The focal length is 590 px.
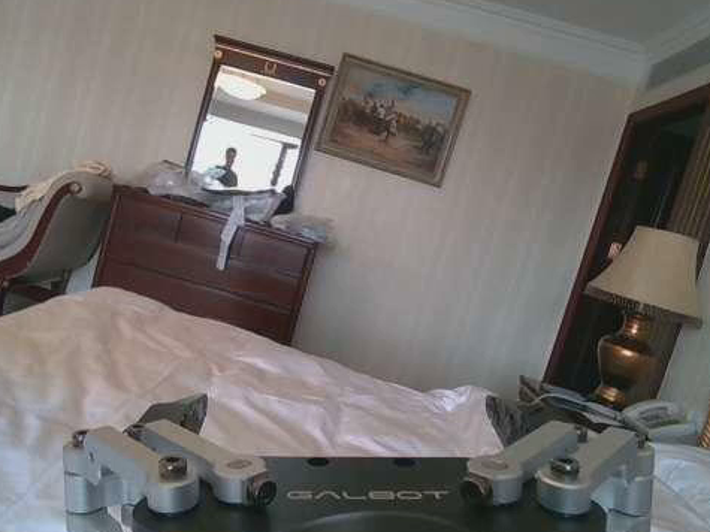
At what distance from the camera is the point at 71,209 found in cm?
300.1

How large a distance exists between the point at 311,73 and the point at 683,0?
78.02 inches

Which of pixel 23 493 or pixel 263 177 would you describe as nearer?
pixel 23 493

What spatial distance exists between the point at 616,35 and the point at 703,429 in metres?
2.45

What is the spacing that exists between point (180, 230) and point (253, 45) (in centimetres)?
124.4

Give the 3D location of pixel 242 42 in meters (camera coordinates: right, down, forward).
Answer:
(-0.681, -1.354, 3.514)

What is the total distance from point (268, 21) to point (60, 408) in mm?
3207

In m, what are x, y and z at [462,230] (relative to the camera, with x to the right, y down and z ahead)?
(0.664, -0.218, 3.698)

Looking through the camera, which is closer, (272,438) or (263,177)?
(272,438)

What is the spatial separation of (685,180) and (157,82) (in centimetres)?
296.6

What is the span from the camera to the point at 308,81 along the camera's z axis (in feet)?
11.70

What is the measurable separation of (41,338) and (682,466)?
160.3 centimetres

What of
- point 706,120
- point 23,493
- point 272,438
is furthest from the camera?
point 706,120

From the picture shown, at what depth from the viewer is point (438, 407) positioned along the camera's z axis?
66.82 inches

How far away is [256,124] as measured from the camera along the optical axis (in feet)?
11.74

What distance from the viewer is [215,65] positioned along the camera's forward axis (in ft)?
11.58

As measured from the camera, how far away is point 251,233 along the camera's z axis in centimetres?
318.2

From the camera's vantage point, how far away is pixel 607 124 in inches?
144.17

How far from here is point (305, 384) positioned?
144.7 centimetres

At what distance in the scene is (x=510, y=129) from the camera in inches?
144.02

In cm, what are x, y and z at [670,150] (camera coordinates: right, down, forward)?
(181.9, -67.1, 348.8)

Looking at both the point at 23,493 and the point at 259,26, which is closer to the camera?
the point at 23,493

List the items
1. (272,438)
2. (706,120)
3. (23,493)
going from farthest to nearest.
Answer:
(706,120) → (272,438) → (23,493)
